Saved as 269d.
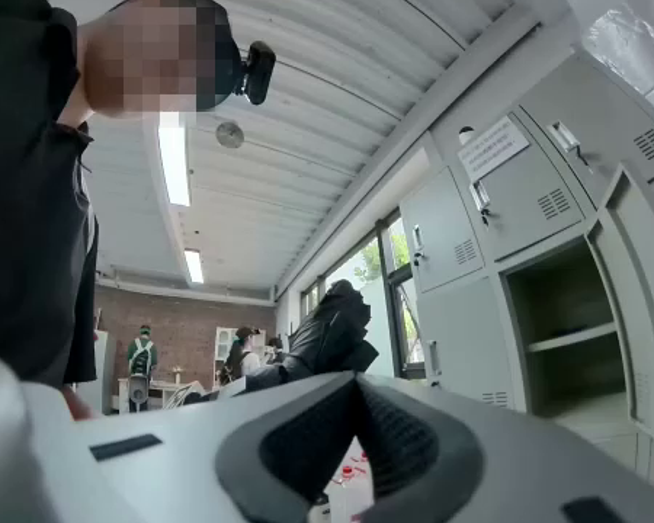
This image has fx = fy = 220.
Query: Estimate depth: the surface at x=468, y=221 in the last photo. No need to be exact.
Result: 0.6 m
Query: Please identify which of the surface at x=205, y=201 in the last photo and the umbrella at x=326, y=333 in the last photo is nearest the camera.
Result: The umbrella at x=326, y=333 in the last photo
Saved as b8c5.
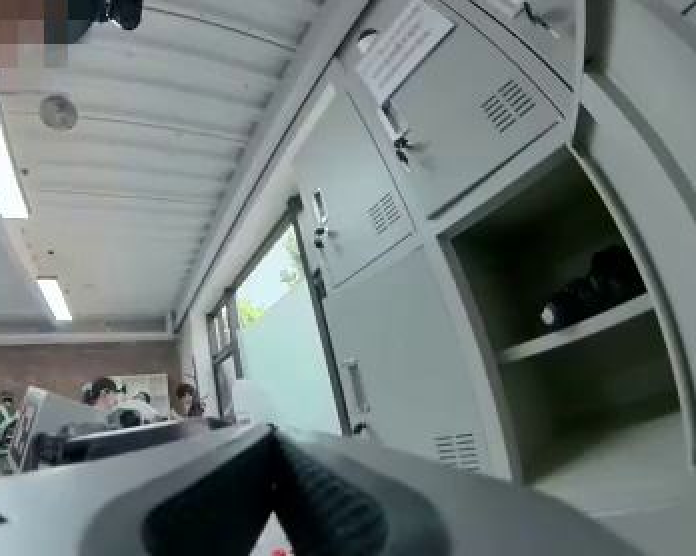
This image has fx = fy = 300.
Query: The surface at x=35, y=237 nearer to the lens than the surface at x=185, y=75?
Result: No
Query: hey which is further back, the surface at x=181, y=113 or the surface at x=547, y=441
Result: The surface at x=181, y=113
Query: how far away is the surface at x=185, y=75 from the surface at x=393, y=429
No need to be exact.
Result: 2.0 m
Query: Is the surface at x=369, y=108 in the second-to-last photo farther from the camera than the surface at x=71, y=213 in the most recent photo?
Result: No
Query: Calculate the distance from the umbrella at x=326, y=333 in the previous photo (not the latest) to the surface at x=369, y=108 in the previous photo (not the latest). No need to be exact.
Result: 1.9 m
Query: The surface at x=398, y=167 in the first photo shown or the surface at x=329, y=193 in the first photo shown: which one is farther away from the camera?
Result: The surface at x=329, y=193 in the first photo shown
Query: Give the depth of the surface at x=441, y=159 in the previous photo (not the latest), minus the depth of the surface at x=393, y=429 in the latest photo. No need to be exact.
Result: 0.8 m
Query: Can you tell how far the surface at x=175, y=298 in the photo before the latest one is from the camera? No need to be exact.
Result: 4.4 m
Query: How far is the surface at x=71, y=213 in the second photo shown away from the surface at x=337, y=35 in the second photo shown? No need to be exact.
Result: 2.5 m
